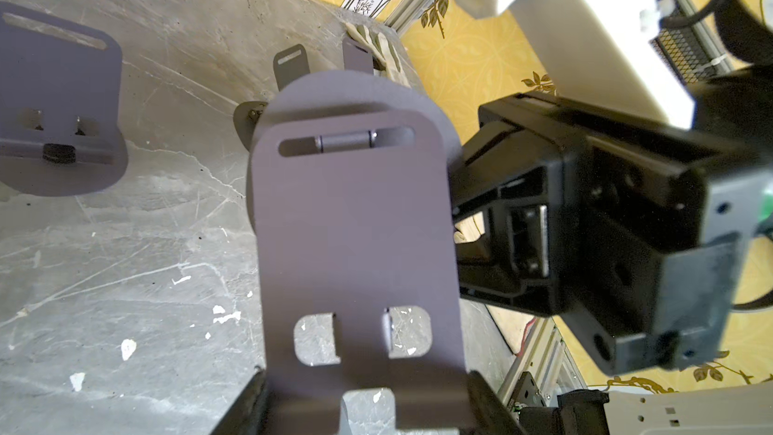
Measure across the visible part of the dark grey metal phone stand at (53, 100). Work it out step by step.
True size ≈ 12.2 cm
Edges: (53, 16), (53, 195)
Apparent size = 195 − 16 = 179 px
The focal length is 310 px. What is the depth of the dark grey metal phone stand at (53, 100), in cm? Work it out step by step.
Depth = focal length × true size ÷ apparent size = 310 × 12.2 ÷ 179 = 21.1 cm
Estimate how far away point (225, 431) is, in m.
0.072
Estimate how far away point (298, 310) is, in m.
0.083
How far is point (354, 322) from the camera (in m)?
0.083
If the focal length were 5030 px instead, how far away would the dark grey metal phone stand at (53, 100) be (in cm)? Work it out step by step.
Depth = focal length × true size ÷ apparent size = 5030 × 12.2 ÷ 179 = 342.8 cm
